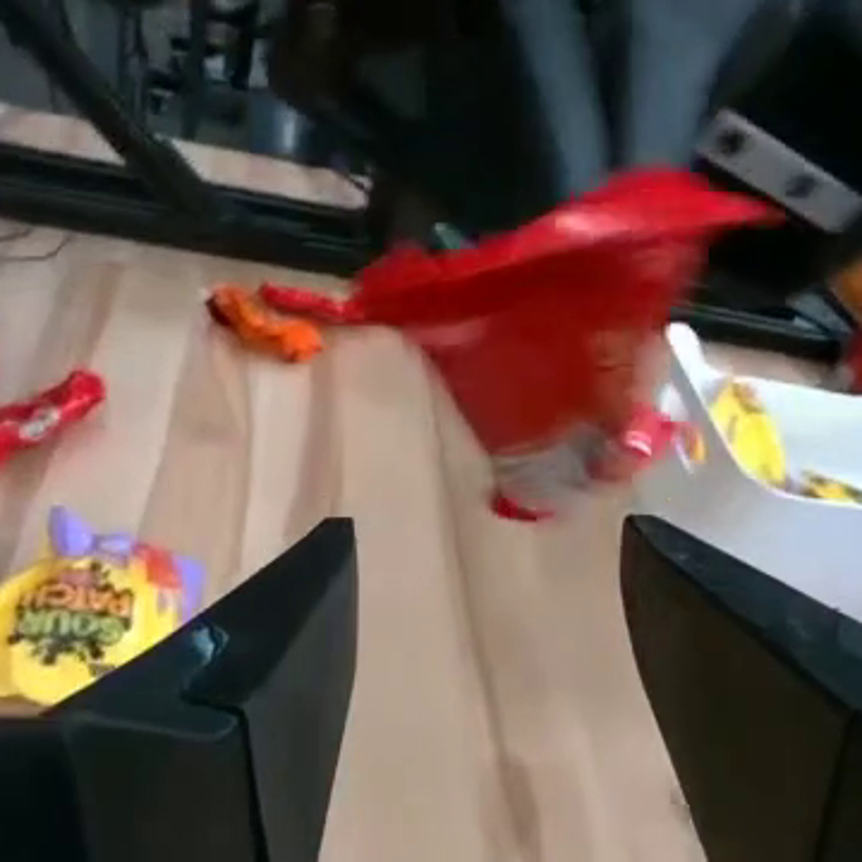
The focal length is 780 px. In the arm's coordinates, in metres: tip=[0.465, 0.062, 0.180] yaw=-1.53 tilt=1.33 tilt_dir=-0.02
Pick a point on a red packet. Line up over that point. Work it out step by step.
Red packet: pixel (566, 324)
Spot straight below the gripper: (511, 557)
Error right in the picture: about -0.004 m
Error up in the picture: about -0.001 m
Picture right, in the arm's axes = (cos(yaw), sin(yaw)) = (cos(-1.53), sin(-1.53)) = (0.041, -0.999)
Picture up, in the arm's axes = (-sin(yaw), cos(yaw)) = (0.999, 0.041)
Move = error right * picture right + error up * picture up = -0.004 * (0.041, -0.999) + (-0.001) * (0.999, 0.041) = (-0.001, 0.004) m
Goal = tip + move = (0.465, 0.062) + (-0.001, 0.004) = (0.464, 0.066) m
Distance to move = sqrt((-0.001)^2 + 0.004^2) = 0.004 m
Lined up before moving (within 0.02 m)? 0.004 < 0.02, so yes
